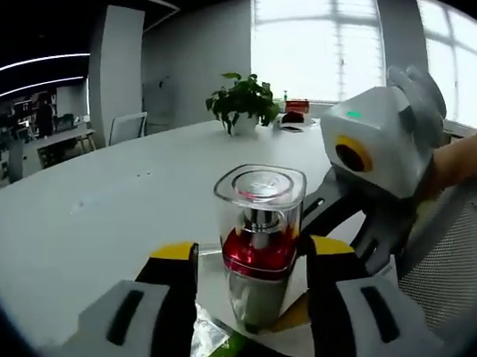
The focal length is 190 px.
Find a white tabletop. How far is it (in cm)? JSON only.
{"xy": [96, 199], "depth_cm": 32.8}
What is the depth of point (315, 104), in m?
2.183
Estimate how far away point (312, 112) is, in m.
2.235
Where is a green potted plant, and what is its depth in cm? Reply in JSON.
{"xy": [243, 103], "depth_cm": 88.8}
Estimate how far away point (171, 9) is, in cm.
246.3
